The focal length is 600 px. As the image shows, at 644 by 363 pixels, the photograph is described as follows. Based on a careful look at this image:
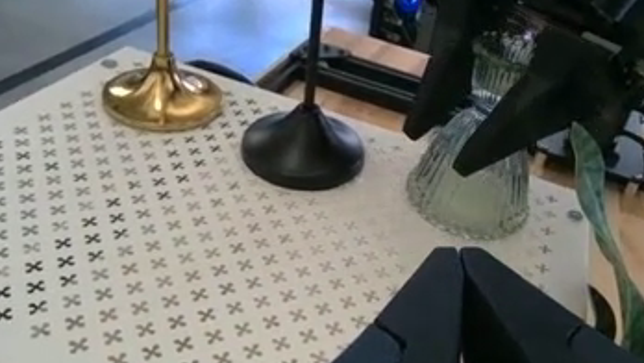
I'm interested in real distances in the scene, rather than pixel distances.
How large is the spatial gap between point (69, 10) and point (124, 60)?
8.512ft

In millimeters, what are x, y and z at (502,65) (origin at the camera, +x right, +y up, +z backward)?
(86, 55, -276)

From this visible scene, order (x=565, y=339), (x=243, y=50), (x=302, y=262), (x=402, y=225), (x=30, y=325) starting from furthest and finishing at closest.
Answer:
(x=243, y=50)
(x=402, y=225)
(x=302, y=262)
(x=30, y=325)
(x=565, y=339)

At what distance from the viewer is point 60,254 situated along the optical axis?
27.0 cm

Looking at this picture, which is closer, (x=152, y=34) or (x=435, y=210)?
(x=435, y=210)

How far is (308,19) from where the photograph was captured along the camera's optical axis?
303.8 centimetres

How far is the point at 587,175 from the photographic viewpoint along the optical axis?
9.39 inches

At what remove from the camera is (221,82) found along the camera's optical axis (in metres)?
0.404

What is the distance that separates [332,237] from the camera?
302 millimetres

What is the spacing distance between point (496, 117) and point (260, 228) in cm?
12.5

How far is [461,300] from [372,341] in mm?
18

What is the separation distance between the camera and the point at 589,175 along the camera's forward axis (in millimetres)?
239

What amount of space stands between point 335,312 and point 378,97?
508mm

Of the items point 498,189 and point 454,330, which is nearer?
point 454,330

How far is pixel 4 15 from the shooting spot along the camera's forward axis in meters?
2.600

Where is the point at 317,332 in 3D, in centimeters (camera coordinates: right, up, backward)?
(-0.1, -6.3, -25.3)

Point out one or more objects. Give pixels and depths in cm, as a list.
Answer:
- squat grey-green bell-shaped holder [470,199]: 30.9 cm
- black holder [306,139]: 33.3 cm
- white perforated board [36,271]: 26.1 cm

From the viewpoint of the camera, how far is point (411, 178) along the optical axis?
0.340m
